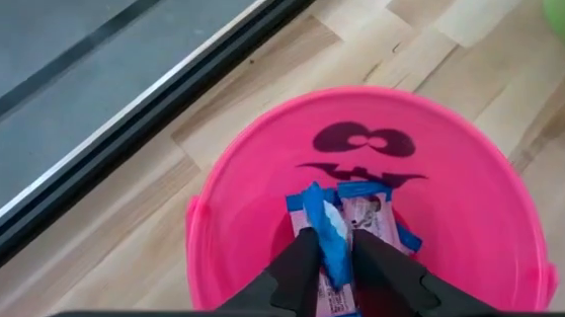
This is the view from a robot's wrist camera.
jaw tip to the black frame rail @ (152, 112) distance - 22 cm
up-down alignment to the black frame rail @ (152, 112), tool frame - up 2 cm
